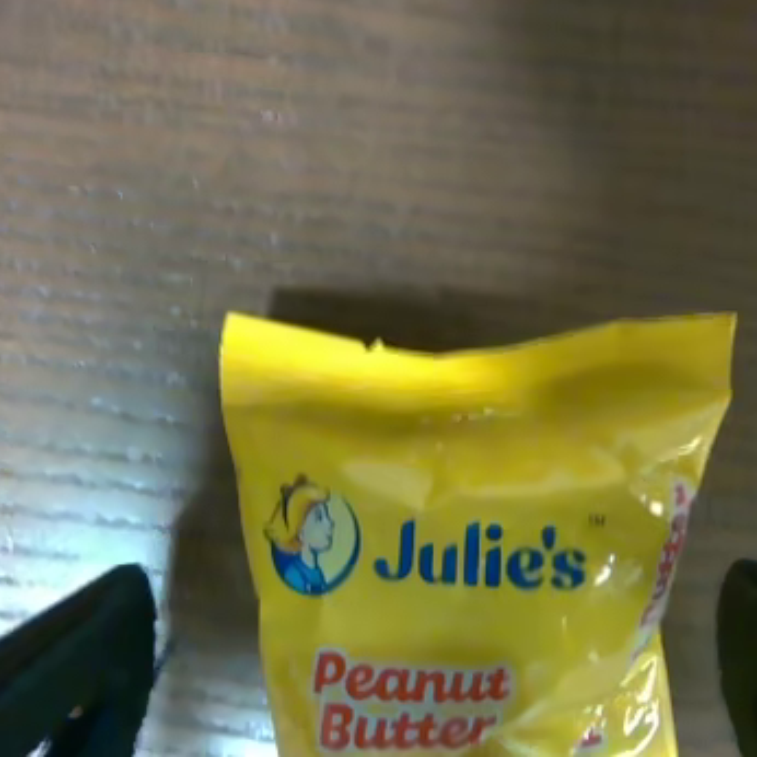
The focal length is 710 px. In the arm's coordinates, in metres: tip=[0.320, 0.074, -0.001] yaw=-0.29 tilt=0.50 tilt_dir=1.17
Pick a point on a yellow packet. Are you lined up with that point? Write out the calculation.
Yellow packet: pixel (469, 482)
Where the gripper would land: (425, 620)
Gap right in the image ≈ 0.004 m
Gap up in the image ≈ 0.020 m
Image right, in the arm's axes = (cos(yaw), sin(yaw)) = (cos(-0.29), sin(-0.29)) = (0.958, -0.286)
Image up, in the arm's axes = (-sin(yaw), cos(yaw)) = (0.286, 0.958)
Move = gap right × image right + gap up × image up = 0.004 × (0.958, -0.286) + 0.020 × (0.286, 0.958) = (0.010, 0.018) m
Goal = tip + move = (0.320, 0.074) + (0.010, 0.018) = (0.330, 0.092) m
Distance to move = √(0.010² + 0.018²) = 0.021 m
Lined up (within 0.02 m)? 0.021 ≥ 0.02, so no
